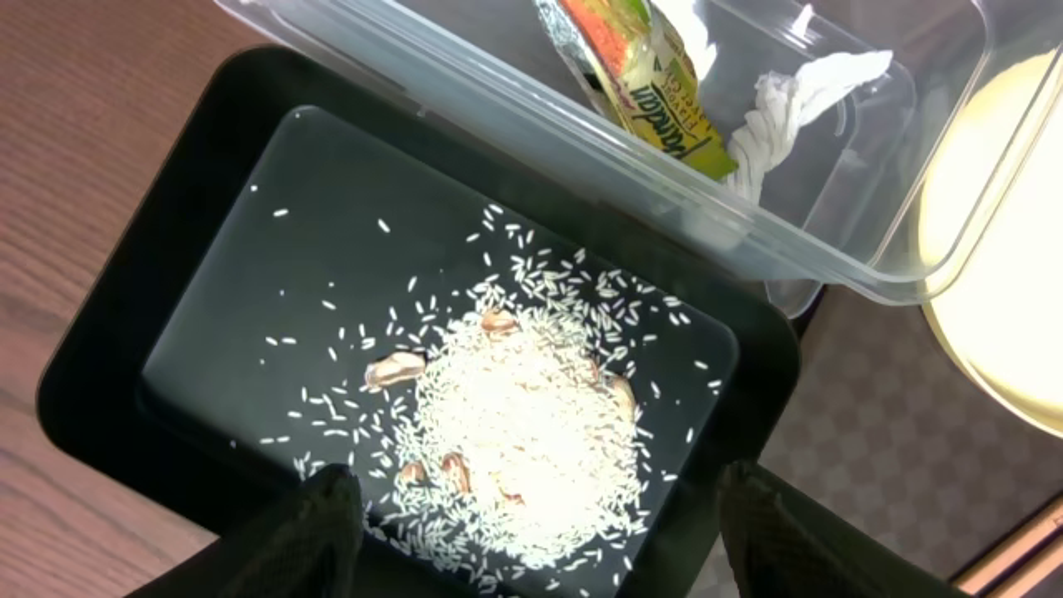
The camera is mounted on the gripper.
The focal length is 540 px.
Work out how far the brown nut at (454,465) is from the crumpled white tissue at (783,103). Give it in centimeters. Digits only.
22.2
